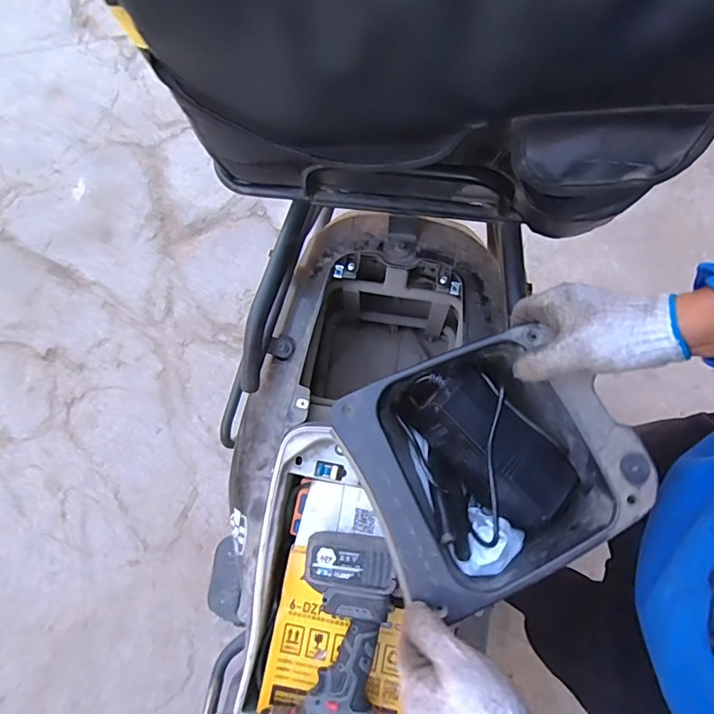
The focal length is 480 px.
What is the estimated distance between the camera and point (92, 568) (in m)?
1.239

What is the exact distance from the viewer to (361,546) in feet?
1.882

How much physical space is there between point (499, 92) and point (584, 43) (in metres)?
0.061

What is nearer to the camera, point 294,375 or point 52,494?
point 294,375

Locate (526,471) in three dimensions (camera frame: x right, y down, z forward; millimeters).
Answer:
(161, 109, 458)

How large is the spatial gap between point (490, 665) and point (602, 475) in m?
0.179

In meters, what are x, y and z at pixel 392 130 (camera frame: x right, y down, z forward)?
(0.030, -0.190, 0.407)

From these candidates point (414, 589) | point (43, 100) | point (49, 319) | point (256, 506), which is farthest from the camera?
point (43, 100)

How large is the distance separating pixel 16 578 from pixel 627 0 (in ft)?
5.256

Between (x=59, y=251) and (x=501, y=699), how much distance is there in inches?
62.94

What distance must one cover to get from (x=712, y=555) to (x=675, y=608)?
5.4 centimetres

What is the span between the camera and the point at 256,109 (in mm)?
420

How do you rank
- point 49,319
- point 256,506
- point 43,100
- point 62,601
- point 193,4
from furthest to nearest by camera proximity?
point 43,100 → point 49,319 → point 62,601 → point 256,506 → point 193,4

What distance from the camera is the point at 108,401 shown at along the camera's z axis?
134.6 centimetres

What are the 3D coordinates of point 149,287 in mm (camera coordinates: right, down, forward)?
(-615, -207, 1432)

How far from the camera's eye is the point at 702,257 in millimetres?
1383

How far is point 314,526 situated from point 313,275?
1.124 feet

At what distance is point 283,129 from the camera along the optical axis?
0.432 meters

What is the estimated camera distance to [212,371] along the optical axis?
4.464 feet

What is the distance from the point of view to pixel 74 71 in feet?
5.267

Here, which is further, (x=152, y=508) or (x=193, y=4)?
(x=152, y=508)

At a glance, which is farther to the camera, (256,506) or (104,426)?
(104,426)

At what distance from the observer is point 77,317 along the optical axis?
1414 millimetres
